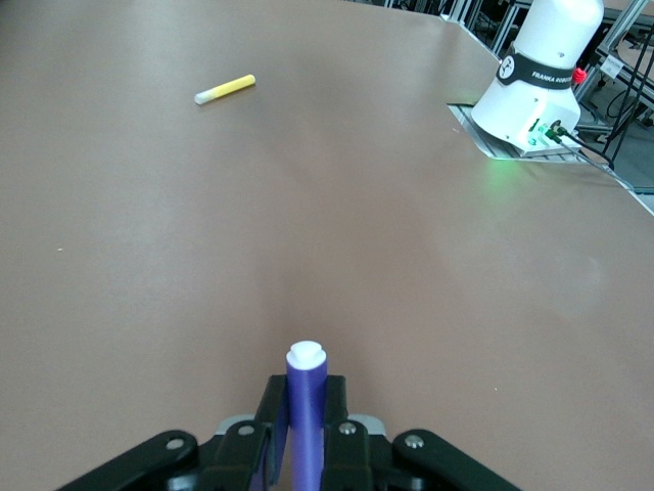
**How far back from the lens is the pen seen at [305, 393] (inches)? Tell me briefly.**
Seen from the camera, the pen seen at [305, 393] lies at a depth of 5.9 inches.

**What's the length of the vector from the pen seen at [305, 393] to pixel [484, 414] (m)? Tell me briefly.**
Pixel [484, 414] lies at a distance from the pen seen at [305, 393] of about 0.311 meters.

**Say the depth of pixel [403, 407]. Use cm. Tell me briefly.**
Pixel [403, 407] is at a depth of 37.7 centimeters.

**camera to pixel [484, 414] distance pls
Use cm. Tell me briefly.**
Pixel [484, 414] sits 39.0 centimeters from the camera.

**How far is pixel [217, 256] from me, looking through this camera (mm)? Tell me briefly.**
The camera is separated from pixel [217, 256] by 459 millimeters.

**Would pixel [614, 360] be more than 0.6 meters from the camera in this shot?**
No

